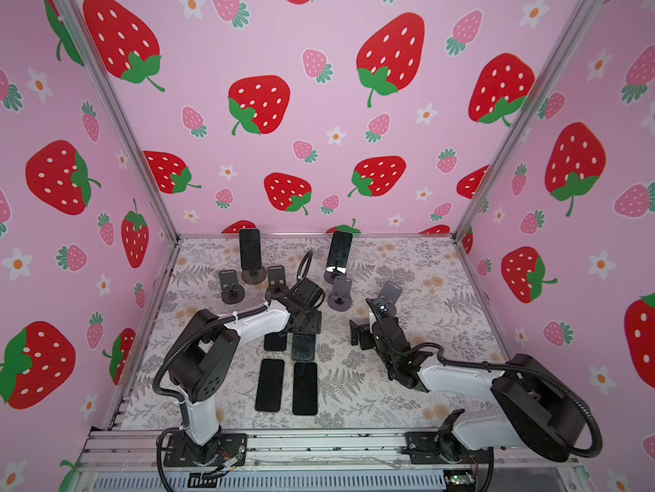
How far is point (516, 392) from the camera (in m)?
0.450
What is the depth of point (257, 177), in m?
1.072
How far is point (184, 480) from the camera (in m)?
0.718
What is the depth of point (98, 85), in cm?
79.5
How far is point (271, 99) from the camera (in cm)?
87.0
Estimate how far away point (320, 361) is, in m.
0.903
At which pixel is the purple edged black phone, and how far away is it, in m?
(268, 396), 0.832 m
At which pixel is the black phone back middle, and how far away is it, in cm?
(250, 259), 102.3 cm
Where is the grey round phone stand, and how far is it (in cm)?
(232, 293), 105.5 cm
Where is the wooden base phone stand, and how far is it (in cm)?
(249, 276), 110.1 cm
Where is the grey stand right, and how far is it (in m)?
(389, 293), 0.951 m
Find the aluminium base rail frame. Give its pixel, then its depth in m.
(123, 460), 0.739 m
